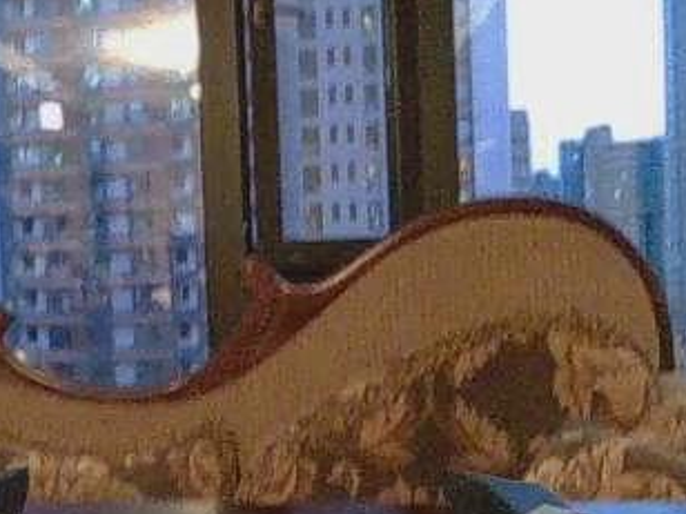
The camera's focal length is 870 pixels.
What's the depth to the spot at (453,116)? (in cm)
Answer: ~248.1 cm
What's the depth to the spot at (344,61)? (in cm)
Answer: ~244.0 cm
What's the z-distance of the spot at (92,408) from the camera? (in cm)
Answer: ~167.8 cm
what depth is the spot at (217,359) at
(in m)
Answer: ~1.742 m
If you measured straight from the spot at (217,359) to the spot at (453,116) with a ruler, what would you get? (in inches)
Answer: ~43.0 in
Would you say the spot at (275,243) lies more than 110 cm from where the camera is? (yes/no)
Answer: yes
